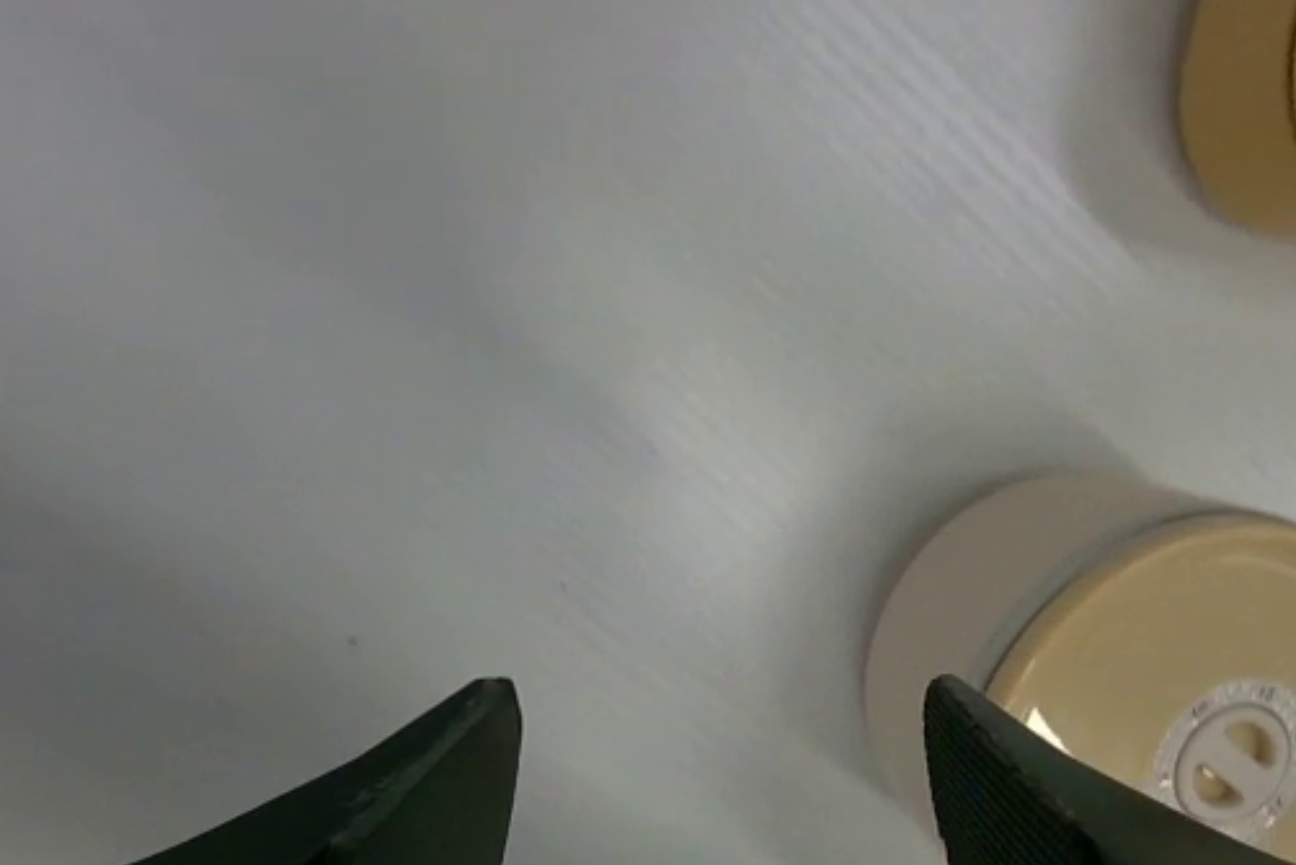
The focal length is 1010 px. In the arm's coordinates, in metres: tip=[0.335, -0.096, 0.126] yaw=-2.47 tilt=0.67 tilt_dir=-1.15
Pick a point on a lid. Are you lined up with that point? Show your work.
Lid: at (1230, 664)
Spot straight below the gripper: (634, 553)
Offset right in the image ≈ 0.125 m
Offset up in the image ≈ -0.019 m
Image right, in the arm's axes = (cos(yaw), sin(yaw)) = (cos(-2.47), sin(-2.47)) = (-0.783, -0.622)
Image up, in the arm's axes = (-sin(yaw), cos(yaw)) = (0.622, -0.783)
Move = offset right × image right + offset up × image up = 0.125 × (-0.783, -0.622) + (-0.019) × (0.622, -0.783) = (-0.110, -0.063) m
Goal = tip + move = (0.335, -0.096) + (-0.110, -0.063) = (0.225, -0.159) m
Distance to move = √((-0.110)² + (-0.063)²) = 0.127 m
Lined up (within 0.02 m)? 0.127 ≥ 0.02, so no
